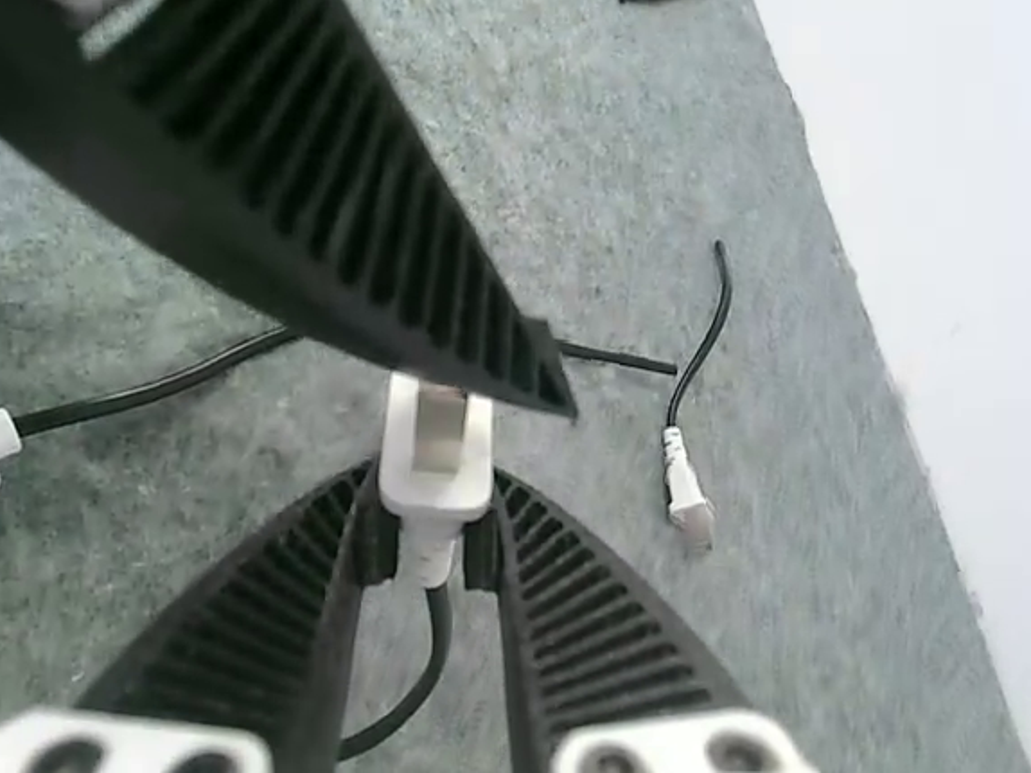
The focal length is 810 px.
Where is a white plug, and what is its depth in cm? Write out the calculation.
Location: (688, 511)
Opposite edges: (662, 443), (706, 549)
Span in the image = √((706 - 662)² + (549 - 443)²) = 115 px
Actual span ≈ 4.8 cm
Depth = focal length · actual span / span in the image = 810 · 4.8 / 115 = 33.8 cm
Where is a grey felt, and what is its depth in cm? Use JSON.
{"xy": [606, 135], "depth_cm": 39.7}
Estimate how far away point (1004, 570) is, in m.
0.453
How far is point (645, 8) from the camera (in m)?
0.454
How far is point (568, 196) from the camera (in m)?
0.367
